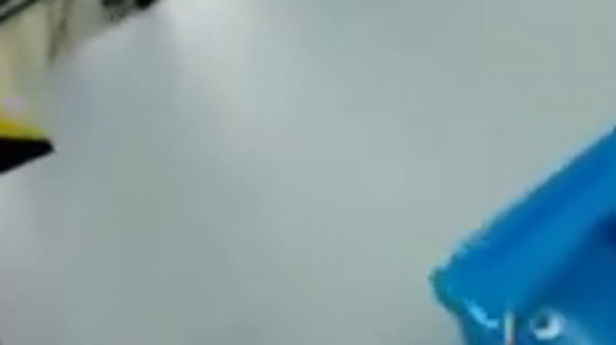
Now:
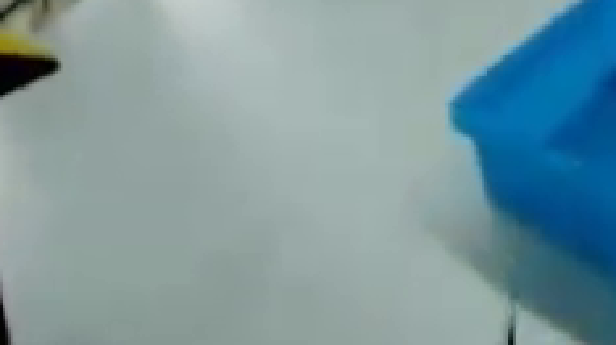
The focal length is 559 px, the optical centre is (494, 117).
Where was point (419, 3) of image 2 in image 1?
[425, 109]
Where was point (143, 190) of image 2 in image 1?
[143, 274]
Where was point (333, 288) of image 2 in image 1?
out of view
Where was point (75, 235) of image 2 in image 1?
[76, 306]
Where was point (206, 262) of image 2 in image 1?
out of view
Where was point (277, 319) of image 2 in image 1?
out of view
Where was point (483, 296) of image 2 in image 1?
out of view
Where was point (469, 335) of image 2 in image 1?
out of view
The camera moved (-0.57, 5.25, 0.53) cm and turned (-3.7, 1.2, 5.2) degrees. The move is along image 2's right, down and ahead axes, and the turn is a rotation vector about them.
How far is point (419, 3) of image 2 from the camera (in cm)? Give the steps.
Same point in image 1: (425, 109)
Lens distortion: small
Corrected for the turn = (425, 109) rotated by (3.7, -1.2, -5.2) degrees = (411, 80)
Parallax in y = 80 - 3 = 77 px
Pixels from centre = 80 - 117 = -37 px
Depth = (focal length * move down - pixels from centre * move ahead) / parallax = (559 * 5.25 - (-37) * 0.53) / 77 = (2934.75 - (-19.61)) / 77 = 2954.36 / 77 = 38.4 cm
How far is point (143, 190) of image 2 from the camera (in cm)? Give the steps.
Same point in image 1: (143, 274)
Lens distortion: too large to triangulate
Depth ≈ 27.1 cm
